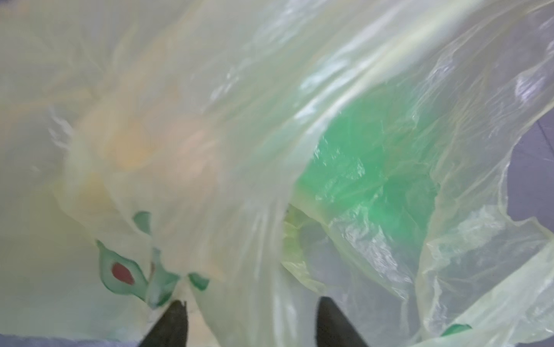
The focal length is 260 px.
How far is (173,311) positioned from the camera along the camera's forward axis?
0.241 feet

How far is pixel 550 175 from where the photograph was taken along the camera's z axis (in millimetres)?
575

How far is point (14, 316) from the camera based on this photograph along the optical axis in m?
0.184

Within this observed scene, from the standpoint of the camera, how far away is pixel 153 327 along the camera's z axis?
0.069 meters

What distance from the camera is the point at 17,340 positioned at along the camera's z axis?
182 millimetres

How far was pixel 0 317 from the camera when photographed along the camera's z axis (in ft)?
0.590

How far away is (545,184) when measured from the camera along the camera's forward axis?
0.580 m
